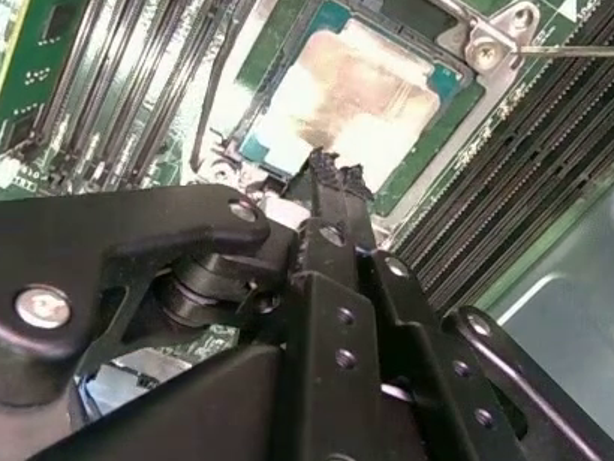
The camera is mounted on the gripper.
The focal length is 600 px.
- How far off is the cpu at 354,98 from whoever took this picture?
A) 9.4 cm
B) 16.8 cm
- B
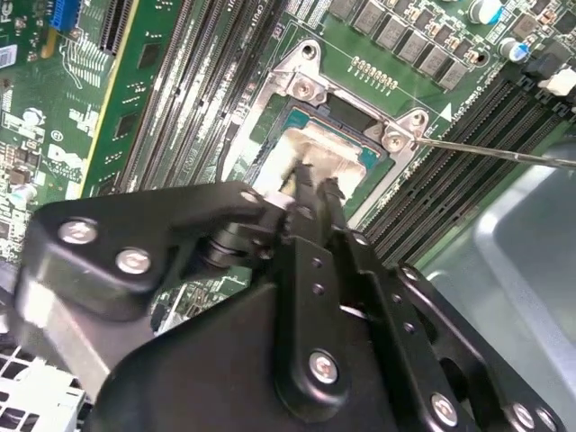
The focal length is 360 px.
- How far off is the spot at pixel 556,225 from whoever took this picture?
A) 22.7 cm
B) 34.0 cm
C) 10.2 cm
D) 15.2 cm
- D
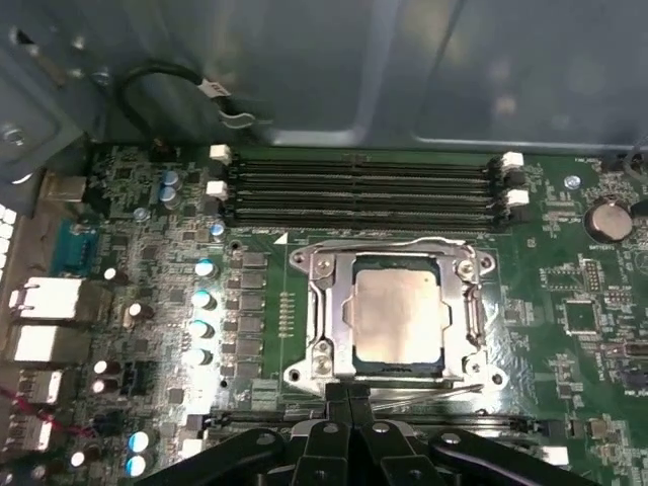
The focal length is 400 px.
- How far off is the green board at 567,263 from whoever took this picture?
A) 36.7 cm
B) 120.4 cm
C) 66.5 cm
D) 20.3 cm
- D
